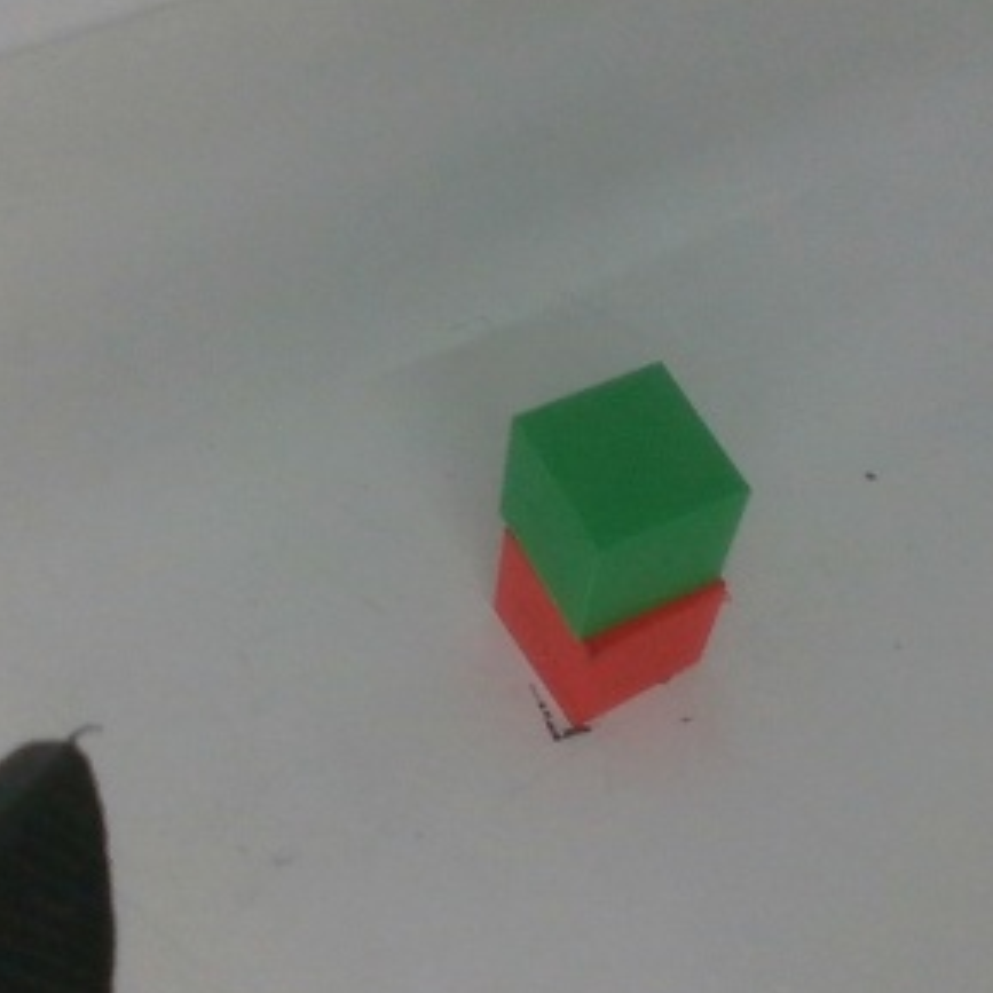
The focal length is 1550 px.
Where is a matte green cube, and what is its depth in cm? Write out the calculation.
Pixel: (623, 496)
Edges: (573, 397), (672, 596)
Size in the image = sqrt((672 - 573)**2 + (596 - 397)**2) = 222 px
Real size ~ 6.6 cm
Distance from the camera = focal length * real size / size in the image = 1550 * 6.6 / 222 = 46.1 cm
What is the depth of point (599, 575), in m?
0.424
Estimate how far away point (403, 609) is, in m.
0.511
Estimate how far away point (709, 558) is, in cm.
45.0
